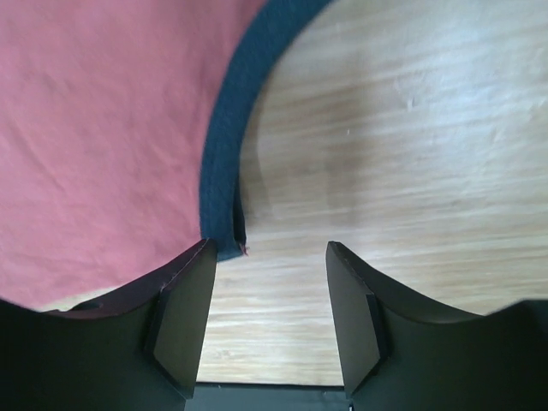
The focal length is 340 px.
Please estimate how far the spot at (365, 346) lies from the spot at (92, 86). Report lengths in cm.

15.8 centimeters

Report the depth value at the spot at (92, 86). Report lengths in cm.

15.5 centimeters

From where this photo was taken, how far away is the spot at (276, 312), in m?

0.202 meters

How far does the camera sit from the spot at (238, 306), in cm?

20.6 centimeters

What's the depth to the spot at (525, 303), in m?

0.035 meters

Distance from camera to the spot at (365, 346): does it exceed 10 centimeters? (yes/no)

no

